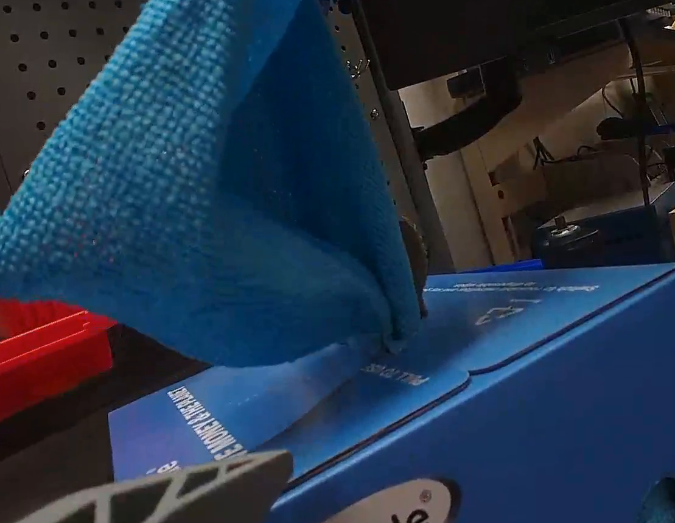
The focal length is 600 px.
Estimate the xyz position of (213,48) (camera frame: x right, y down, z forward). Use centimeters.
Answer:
(-2.5, -4.3, 12.4)

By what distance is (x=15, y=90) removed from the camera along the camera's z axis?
488mm

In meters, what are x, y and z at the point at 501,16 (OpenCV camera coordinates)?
(0.143, -0.228, 0.528)

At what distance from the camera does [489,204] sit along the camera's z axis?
3.503 feet

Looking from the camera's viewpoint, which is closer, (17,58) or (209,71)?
(209,71)

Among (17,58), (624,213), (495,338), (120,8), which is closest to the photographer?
(495,338)

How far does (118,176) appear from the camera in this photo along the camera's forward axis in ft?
0.406

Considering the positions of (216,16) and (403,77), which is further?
(403,77)

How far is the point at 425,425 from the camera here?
0.135m

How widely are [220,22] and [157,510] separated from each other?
92mm

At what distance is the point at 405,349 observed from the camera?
19.4cm

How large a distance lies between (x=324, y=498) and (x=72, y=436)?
40.9cm

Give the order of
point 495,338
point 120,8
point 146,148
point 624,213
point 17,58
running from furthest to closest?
point 624,213 > point 120,8 > point 17,58 > point 495,338 > point 146,148

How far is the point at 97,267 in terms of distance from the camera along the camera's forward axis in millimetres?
126

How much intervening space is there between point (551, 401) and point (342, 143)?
0.097 m

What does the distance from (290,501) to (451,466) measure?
0.128ft

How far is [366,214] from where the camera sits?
0.184m

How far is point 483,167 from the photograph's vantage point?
1.051 m

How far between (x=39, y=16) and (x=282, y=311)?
471mm

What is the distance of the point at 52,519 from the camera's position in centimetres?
7.8

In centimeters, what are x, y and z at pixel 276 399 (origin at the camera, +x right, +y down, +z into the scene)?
(-2.1, 4.4, 19.5)
